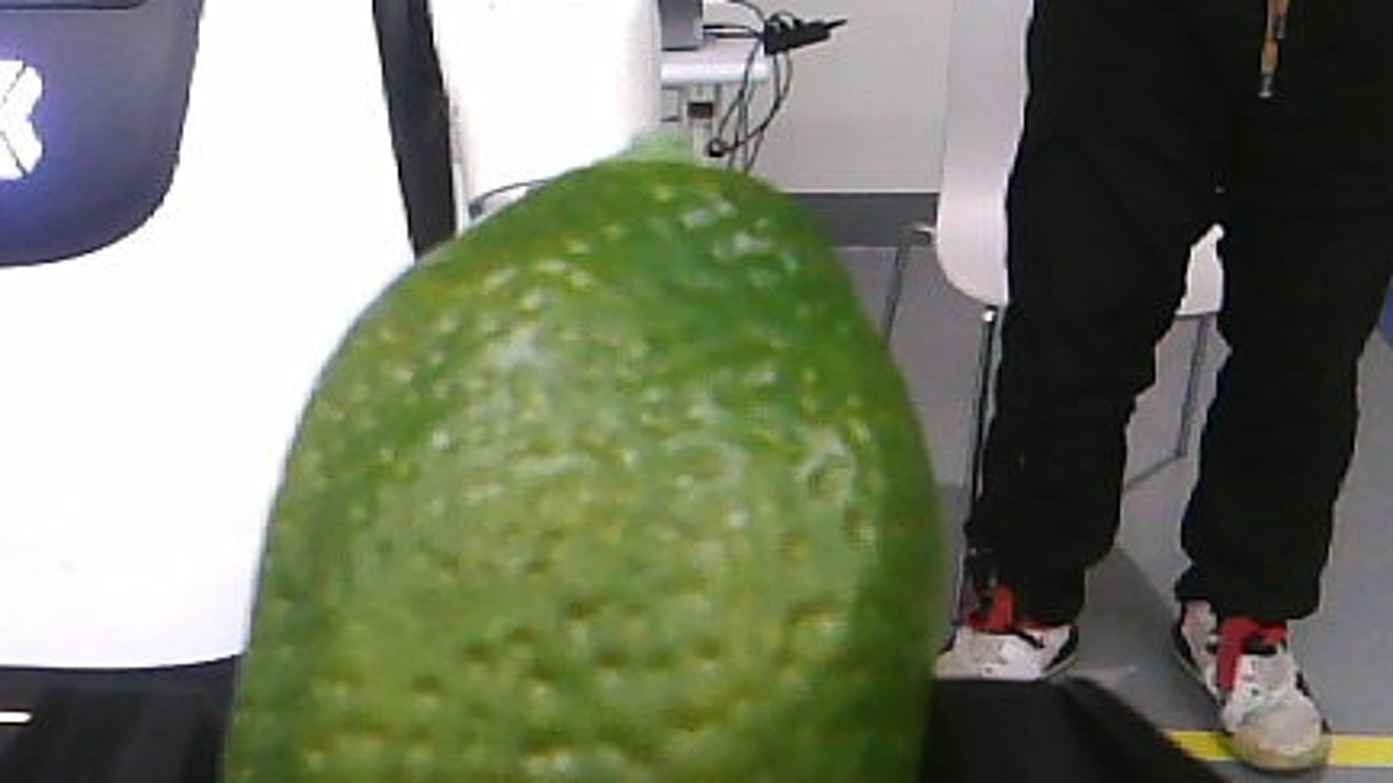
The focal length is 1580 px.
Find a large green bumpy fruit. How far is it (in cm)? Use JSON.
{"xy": [576, 730], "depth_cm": 9.6}
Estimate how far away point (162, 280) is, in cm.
65.2
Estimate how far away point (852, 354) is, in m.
0.110
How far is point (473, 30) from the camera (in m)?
0.685
